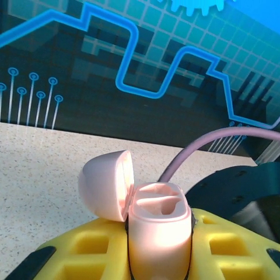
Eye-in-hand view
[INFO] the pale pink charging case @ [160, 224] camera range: 0.062m
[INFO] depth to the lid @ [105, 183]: 0.066m
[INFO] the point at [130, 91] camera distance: 0.562m
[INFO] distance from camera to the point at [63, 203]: 0.427m
